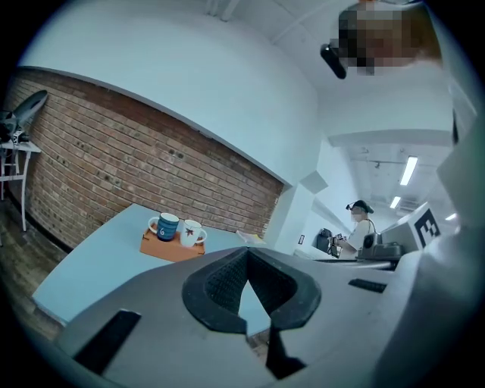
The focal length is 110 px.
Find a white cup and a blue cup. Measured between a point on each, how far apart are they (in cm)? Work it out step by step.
White cup: at (192, 229), depth ≈ 38.6 cm
Blue cup: at (167, 224), depth ≈ 34.1 cm
Offset in the image plane ≈ 7.8 cm
Depth offset = 38.6 − 34.1 = 4.5 cm
Total distance = √(offset in the image plane² + depth offset²) = √(7.8² + 4.5²) = 9.0 cm
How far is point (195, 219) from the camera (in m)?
0.844
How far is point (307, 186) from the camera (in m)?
1.167
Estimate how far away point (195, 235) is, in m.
0.400
